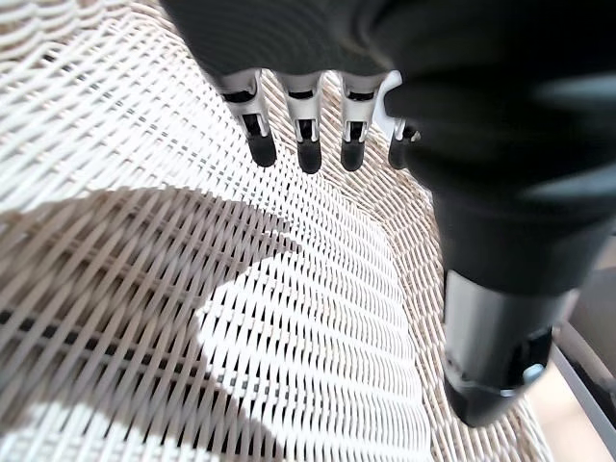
pixel (70,161) camera range:
121 millimeters
pixel (183,84) range from camera:
201 millimeters
pixel (125,153) range from camera:
142 millimeters
pixel (83,69) z-depth:
148 millimeters
d(pixel (125,153), pixel (39,347)):
92 millimeters
pixel (233,289) depth value:
147 millimeters
pixel (39,347) camera distance:
87 millimeters
